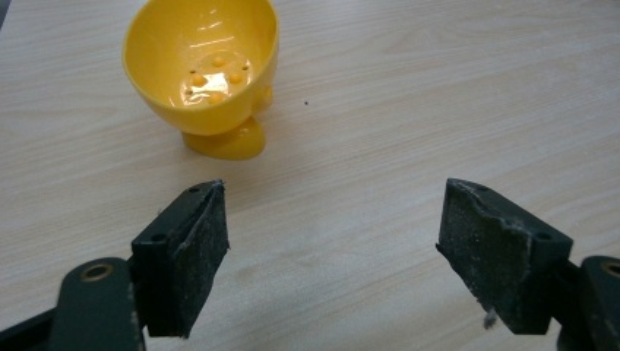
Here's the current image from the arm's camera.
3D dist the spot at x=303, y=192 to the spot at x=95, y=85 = 16.8 centimetres
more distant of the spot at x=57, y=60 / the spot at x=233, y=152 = the spot at x=57, y=60
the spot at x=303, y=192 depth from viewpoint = 17.1 centimetres
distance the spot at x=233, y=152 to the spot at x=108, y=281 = 12.0 centimetres
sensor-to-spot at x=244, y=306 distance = 13.4 centimetres
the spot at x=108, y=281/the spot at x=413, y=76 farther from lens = the spot at x=413, y=76
